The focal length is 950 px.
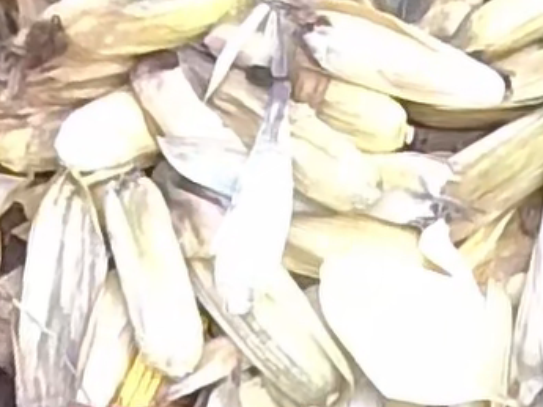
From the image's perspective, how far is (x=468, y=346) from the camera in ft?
2.746

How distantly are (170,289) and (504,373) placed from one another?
0.309m

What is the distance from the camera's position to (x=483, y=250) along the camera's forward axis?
0.922 m

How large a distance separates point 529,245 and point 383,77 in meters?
0.222

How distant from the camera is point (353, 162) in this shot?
0.870 meters

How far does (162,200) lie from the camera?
0.900 metres

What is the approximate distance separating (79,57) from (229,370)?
1.080 feet

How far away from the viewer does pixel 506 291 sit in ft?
2.972

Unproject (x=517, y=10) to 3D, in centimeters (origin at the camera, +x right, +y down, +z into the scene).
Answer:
(27.5, -21.7, 105.7)

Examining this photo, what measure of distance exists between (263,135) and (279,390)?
0.232 m

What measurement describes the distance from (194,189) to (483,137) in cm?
28.8

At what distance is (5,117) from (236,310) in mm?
342

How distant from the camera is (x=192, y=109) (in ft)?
3.163

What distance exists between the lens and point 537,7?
1.060 meters

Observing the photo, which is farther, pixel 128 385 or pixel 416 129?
pixel 416 129

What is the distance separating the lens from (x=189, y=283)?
0.874m

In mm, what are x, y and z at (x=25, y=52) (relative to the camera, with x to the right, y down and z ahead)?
(-222, -137, 877)

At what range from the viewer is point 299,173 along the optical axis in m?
0.871

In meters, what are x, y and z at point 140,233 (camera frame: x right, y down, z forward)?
(-0.119, 0.027, 0.882)
